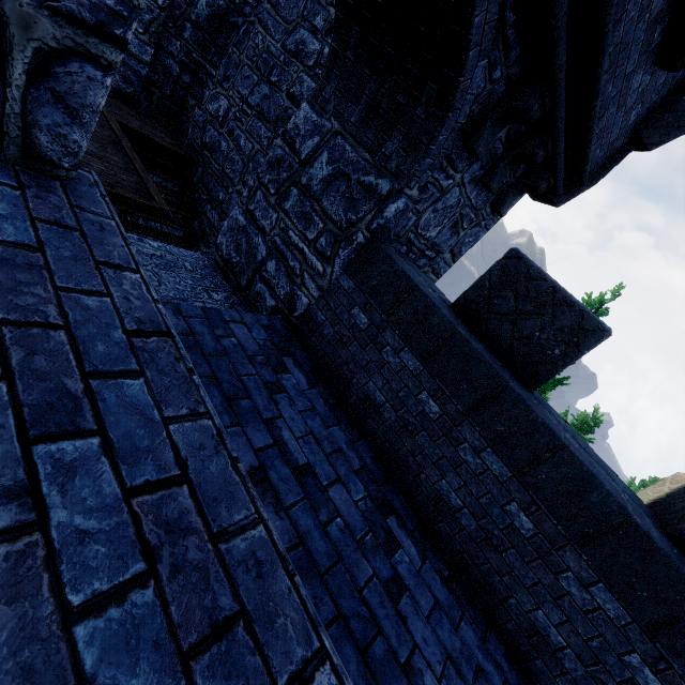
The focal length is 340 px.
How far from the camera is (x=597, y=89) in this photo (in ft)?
12.3

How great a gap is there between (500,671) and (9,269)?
447 centimetres

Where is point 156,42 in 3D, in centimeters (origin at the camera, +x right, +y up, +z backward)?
(-428, 692, -789)

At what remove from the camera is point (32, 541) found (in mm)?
851

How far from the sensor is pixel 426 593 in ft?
10.1

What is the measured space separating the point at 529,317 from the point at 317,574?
326 centimetres

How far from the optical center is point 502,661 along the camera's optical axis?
3.09 metres

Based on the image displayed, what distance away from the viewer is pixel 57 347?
1.24m

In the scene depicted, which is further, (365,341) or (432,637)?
(365,341)

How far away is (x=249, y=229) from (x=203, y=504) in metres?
4.76

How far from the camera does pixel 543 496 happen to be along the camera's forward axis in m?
3.13

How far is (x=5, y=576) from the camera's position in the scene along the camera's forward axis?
78cm

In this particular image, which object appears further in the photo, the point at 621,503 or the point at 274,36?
the point at 274,36

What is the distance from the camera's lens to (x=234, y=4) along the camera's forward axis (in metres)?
8.00

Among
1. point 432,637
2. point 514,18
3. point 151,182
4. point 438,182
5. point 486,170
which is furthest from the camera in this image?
point 151,182

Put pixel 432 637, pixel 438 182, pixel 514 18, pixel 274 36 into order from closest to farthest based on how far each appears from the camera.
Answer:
1. pixel 432 637
2. pixel 514 18
3. pixel 438 182
4. pixel 274 36

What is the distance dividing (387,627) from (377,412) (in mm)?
1985

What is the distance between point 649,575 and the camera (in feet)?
8.95

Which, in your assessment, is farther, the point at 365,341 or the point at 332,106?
the point at 332,106

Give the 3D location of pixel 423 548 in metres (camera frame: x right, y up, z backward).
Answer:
(0.82, -2.09, -3.47)

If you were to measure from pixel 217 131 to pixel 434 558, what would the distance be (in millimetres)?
9622

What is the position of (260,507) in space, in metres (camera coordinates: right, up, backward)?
(-0.32, -0.65, -1.34)

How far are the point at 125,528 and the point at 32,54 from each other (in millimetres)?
2025
